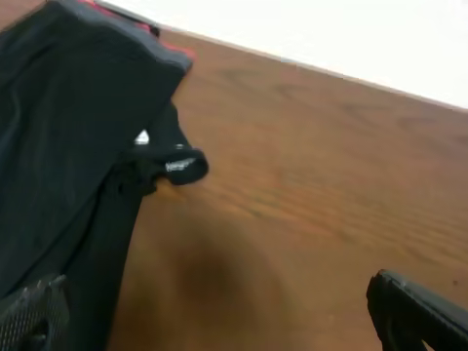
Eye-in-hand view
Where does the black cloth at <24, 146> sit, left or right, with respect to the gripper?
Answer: left
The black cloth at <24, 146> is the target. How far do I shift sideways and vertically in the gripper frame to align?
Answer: 7.1 inches left and 1.2 inches down
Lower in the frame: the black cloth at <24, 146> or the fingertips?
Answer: the fingertips
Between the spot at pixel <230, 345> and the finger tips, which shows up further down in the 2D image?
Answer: the spot at pixel <230, 345>
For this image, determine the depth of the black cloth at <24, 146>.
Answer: approx. 11.3 inches
